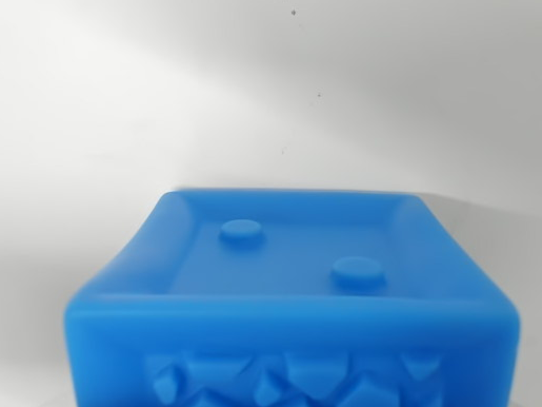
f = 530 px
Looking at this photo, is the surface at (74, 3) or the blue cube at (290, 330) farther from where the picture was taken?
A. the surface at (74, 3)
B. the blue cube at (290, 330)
A.
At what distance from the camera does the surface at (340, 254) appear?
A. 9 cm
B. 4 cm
A.
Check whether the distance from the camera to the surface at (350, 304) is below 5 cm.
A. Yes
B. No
B.
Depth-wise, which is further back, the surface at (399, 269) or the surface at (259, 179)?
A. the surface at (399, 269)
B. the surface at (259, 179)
B.
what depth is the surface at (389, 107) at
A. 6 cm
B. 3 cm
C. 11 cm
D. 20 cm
C.
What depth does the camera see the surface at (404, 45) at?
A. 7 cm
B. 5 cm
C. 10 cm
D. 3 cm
C.
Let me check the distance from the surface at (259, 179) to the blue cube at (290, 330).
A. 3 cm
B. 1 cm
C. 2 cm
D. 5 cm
D.
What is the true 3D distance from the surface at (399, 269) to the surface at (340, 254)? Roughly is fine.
1 cm
